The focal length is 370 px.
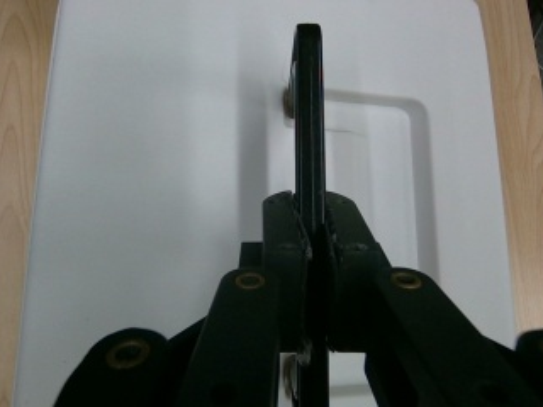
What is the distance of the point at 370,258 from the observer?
0.254 feet

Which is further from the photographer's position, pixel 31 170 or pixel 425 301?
pixel 31 170

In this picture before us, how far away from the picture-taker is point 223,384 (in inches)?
1.96

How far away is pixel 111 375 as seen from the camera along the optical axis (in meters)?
0.053

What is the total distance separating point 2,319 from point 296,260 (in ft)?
0.864

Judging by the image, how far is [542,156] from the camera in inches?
13.72

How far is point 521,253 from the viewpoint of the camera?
12.92 inches

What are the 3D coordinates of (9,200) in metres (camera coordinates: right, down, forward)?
(-0.187, -0.002, 0.263)

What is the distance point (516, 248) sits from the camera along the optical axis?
0.328 meters

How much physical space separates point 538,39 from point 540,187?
1185mm

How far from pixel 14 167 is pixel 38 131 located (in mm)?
31

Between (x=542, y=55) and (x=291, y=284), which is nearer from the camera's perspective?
(x=291, y=284)

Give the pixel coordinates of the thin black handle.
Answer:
[307,111]

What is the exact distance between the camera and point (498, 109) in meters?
0.348

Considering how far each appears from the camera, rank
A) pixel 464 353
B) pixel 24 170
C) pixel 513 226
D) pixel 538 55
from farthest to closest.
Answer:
pixel 538 55, pixel 513 226, pixel 24 170, pixel 464 353

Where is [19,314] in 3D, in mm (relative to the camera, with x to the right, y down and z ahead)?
(-173, 76, 254)

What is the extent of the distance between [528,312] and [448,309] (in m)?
0.333

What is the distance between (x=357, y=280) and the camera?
78 mm
